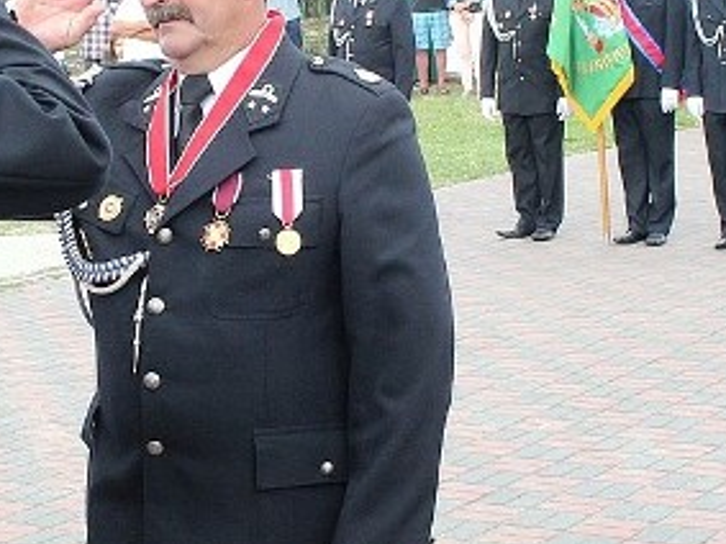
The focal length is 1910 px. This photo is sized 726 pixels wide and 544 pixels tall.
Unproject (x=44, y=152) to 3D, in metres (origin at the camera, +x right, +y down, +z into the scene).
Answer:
(-0.38, -0.14, 2.27)

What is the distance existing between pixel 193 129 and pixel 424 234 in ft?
1.51

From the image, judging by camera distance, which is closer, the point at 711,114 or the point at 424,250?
the point at 424,250

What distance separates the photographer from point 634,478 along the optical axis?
6.98 m

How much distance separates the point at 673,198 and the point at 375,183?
982cm

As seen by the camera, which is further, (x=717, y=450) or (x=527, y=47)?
(x=527, y=47)

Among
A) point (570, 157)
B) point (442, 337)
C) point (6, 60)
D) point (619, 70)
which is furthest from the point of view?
point (570, 157)

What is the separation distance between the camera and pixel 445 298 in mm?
3230

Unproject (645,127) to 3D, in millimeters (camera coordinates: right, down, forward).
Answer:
(1918, -986, 13013)

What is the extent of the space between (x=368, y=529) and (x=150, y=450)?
413 mm

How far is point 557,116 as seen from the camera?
13089mm

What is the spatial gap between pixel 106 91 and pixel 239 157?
1.38 feet

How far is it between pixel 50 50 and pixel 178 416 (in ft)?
2.89

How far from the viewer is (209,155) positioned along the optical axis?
3.26 m

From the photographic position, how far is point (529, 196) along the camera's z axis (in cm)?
1305

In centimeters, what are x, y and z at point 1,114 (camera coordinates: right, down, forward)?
(-43, -19, 225)

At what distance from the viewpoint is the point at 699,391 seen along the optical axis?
8296 mm

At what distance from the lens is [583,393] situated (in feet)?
27.4

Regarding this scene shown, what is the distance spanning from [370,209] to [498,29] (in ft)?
34.1

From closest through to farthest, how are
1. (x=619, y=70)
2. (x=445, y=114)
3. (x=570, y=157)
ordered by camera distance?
(x=619, y=70)
(x=570, y=157)
(x=445, y=114)

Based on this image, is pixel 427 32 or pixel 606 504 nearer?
pixel 606 504

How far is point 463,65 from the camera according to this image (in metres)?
24.3

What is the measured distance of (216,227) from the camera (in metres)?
3.22
